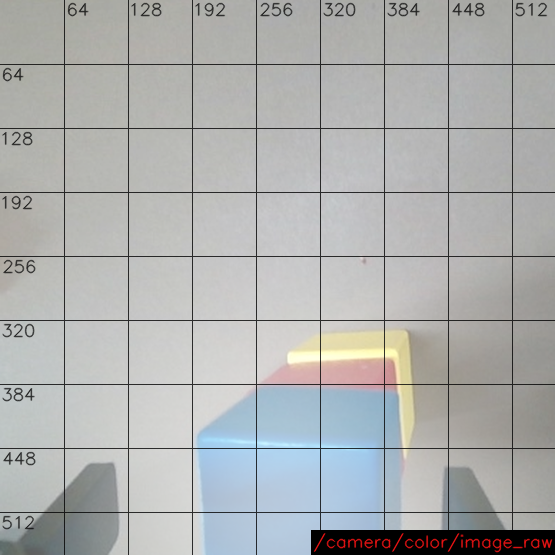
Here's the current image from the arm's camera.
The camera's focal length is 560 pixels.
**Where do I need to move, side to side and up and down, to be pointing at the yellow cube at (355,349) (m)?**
0.026 meters right and 0.018 meters up

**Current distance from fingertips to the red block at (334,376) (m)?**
0.059 meters

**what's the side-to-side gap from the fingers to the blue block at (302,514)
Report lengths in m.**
0.005 meters right

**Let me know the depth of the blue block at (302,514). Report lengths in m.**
0.148 meters

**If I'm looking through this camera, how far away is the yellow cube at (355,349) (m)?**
0.249 meters

